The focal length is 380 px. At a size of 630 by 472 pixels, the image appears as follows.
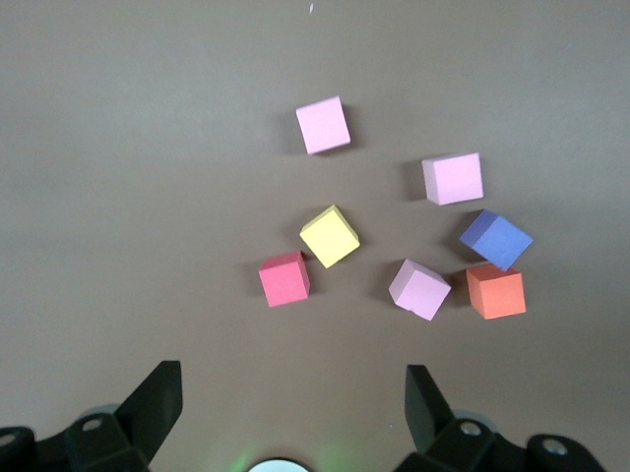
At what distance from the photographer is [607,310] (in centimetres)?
61.5

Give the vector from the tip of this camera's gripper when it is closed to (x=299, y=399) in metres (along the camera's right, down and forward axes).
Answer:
(-0.022, 0.220, 0.508)

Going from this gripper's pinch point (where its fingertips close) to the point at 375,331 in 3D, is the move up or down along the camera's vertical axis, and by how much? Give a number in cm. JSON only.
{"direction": "down", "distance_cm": 9.1}

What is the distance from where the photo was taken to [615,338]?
0.625m

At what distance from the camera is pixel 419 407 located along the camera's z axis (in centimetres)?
12.8

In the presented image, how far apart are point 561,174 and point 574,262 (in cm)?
14.2

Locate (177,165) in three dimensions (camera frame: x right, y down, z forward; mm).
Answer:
(-216, -115, 586)

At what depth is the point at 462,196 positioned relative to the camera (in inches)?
20.42

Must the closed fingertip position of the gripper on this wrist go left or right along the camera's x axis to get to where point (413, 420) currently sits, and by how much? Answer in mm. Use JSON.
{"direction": "right", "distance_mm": 45}

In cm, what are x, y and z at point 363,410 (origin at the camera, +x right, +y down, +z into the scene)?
(8.1, 30.2, 67.3)

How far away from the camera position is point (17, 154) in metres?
0.591

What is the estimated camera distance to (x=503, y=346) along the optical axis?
2.085ft

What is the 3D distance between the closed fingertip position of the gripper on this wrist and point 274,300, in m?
0.408

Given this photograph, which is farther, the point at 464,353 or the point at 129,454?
the point at 464,353

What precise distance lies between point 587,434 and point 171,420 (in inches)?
31.29

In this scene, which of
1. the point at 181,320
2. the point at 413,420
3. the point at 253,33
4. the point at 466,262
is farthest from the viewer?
the point at 181,320

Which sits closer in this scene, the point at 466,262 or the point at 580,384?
the point at 466,262

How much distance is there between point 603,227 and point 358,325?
411mm

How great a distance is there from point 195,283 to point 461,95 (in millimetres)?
503

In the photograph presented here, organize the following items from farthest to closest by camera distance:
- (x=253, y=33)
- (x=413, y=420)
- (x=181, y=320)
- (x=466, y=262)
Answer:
(x=181, y=320) → (x=466, y=262) → (x=253, y=33) → (x=413, y=420)

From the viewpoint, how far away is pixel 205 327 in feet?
2.124

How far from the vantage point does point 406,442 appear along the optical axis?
68.4cm

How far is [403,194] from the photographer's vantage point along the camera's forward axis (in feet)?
1.917

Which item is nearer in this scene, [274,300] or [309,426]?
[274,300]

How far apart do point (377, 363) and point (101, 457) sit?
60.6 centimetres

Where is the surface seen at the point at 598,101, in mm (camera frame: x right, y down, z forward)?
(404, -199, 544)

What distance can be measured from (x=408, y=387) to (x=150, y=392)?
0.094 m
